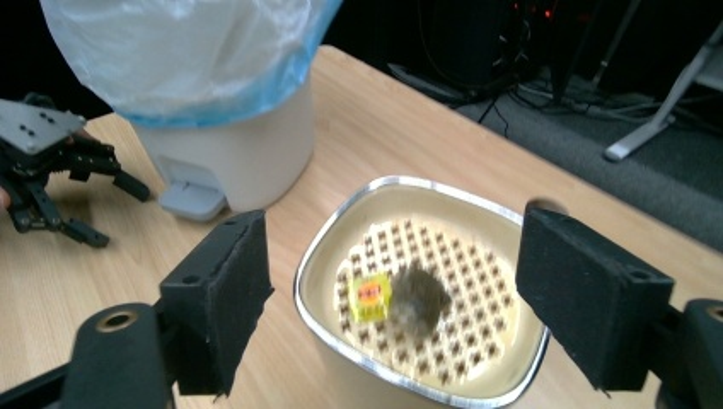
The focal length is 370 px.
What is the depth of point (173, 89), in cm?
29.3
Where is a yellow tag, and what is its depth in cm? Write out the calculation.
Pixel: (370, 293)
Edges: (370, 276), (370, 321)
Size in the image = 321 - 276 = 45 px
True size: about 2.8 cm
Depth = focal length * true size / size in the image = 370 * 2.8 / 45 = 23.0 cm
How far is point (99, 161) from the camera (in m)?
0.41
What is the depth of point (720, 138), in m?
1.66
